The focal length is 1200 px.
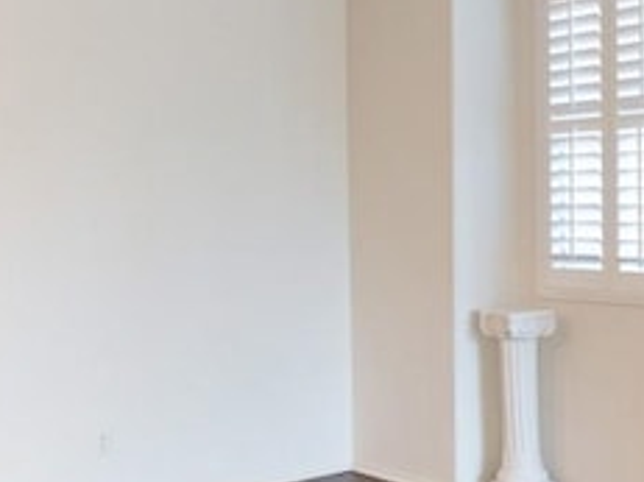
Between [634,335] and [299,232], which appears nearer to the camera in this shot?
[634,335]

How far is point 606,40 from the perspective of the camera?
5.09 m

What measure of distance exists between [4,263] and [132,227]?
23.4 inches

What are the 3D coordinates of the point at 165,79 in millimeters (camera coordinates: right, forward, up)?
(-693, 5495, 727)

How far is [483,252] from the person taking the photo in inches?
218

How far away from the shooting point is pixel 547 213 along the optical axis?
548cm

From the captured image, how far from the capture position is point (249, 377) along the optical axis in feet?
19.1

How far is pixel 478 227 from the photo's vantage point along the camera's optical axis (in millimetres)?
5501

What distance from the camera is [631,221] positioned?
503cm

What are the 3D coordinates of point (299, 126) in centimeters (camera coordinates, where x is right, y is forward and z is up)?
(-10, 593, 56)

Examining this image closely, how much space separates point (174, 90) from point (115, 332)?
1122 mm

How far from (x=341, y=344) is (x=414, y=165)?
3.42ft

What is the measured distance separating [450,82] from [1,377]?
2.32m

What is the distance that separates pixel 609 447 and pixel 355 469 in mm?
1470

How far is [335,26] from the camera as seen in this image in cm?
604

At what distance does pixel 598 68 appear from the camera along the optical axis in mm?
5142

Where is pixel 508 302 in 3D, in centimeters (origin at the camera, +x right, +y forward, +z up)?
(89, 560, -29)

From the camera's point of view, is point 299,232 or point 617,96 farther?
point 299,232

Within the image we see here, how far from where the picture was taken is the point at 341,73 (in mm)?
6058

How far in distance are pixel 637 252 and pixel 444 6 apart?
1.42m

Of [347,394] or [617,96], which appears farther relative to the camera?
[347,394]
